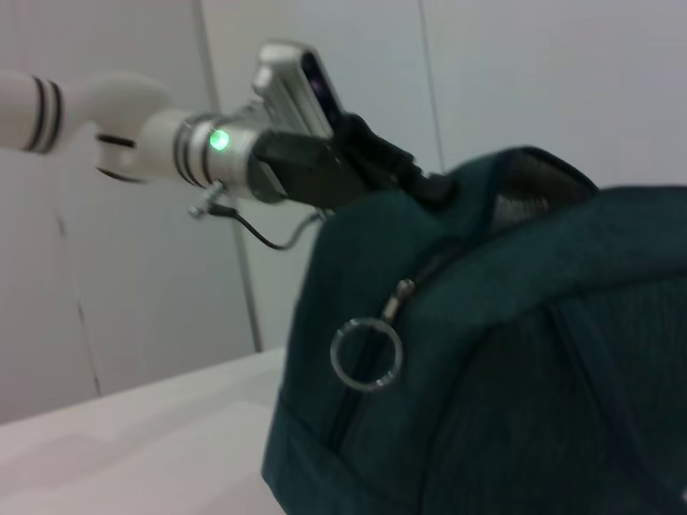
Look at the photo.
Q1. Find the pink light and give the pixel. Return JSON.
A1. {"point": null}

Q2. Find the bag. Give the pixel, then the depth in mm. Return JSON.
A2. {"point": [515, 355], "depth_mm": 259}

